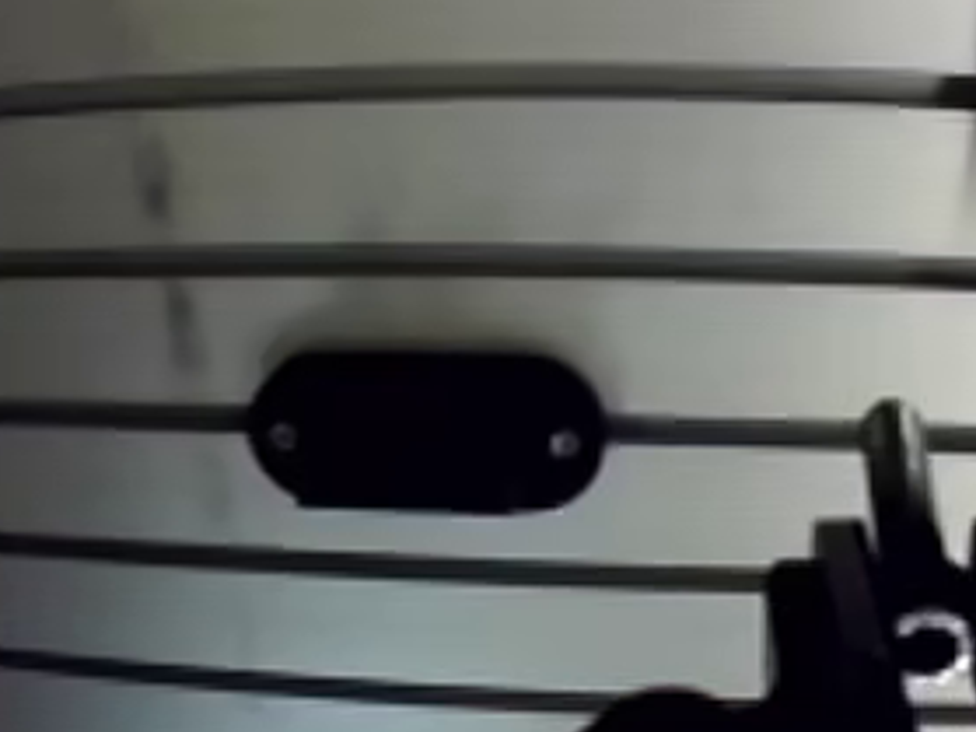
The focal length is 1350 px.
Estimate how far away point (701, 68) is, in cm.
33.9
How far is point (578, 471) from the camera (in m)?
0.377
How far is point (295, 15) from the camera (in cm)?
32.9
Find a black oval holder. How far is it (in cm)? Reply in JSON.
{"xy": [393, 429], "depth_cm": 36.8}
